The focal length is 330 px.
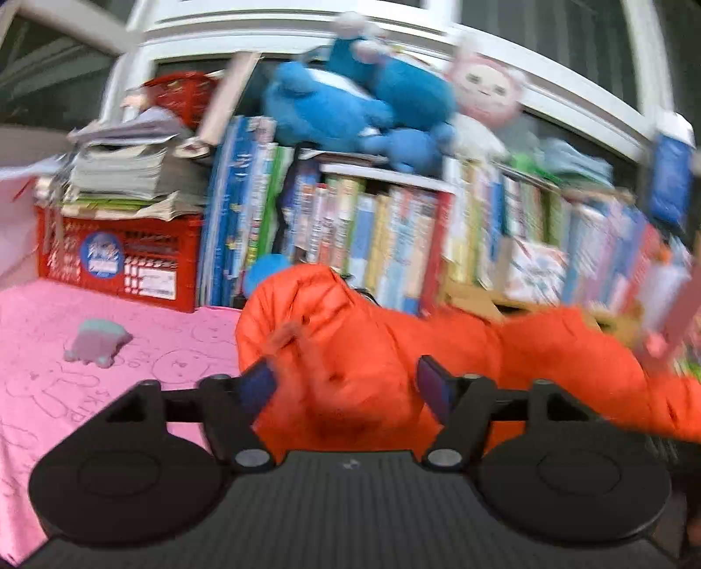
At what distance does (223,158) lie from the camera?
1.314ft

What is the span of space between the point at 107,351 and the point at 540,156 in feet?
2.435

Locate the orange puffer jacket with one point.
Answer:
(394,345)

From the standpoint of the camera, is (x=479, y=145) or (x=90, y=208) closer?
(x=90, y=208)

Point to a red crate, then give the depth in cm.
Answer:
[118,267], 41.1 cm

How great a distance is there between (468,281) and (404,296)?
0.122 m

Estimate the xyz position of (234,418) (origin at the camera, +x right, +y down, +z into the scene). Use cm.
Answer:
(-2.9, 3.4, 7.3)

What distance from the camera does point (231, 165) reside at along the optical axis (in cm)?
40.6

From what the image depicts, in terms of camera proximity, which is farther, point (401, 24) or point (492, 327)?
point (401, 24)

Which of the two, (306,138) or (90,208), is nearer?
(90,208)

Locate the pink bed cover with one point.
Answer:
(88, 381)

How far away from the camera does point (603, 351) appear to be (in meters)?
0.261

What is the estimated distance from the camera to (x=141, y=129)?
33.4 cm

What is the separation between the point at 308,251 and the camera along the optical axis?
1.545ft

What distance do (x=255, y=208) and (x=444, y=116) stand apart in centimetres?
31.3

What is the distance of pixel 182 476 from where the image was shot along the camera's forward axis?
4.7 centimetres

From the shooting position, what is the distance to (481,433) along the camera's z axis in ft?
0.217

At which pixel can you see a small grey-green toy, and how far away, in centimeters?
[96, 344], 25.9 centimeters

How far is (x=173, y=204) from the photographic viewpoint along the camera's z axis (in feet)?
1.097

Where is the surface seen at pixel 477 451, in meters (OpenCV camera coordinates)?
(0.028, 0.037, 0.061)

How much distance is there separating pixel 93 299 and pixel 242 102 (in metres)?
0.369
